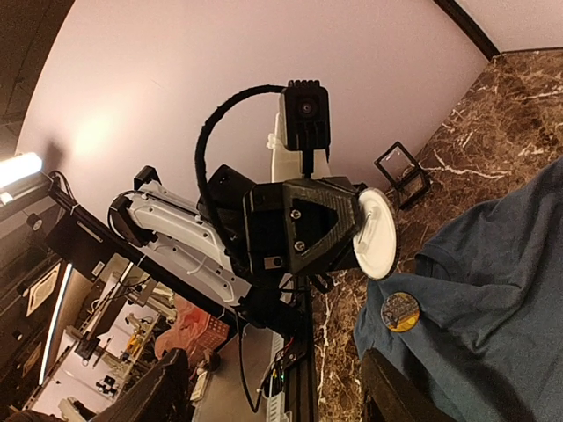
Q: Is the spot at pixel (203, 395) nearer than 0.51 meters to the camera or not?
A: No.
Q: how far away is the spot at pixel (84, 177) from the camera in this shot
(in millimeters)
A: It's roughly 713 millimeters from the lens.
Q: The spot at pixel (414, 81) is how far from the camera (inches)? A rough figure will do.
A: 23 inches from the camera.
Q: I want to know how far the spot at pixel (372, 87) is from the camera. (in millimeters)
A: Approximately 604 millimeters.
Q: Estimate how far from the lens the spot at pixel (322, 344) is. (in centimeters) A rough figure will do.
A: It's about 48 centimeters away.
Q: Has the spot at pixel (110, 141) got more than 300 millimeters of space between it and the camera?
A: Yes.
